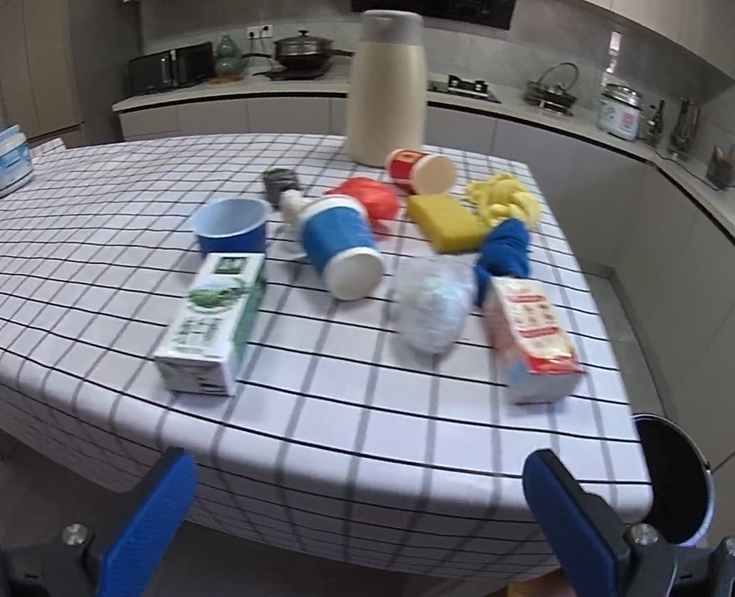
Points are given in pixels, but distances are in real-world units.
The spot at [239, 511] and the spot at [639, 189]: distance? 6.8 ft
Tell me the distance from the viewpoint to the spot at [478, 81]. 5.7 ft
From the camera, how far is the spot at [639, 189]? 5.0 ft
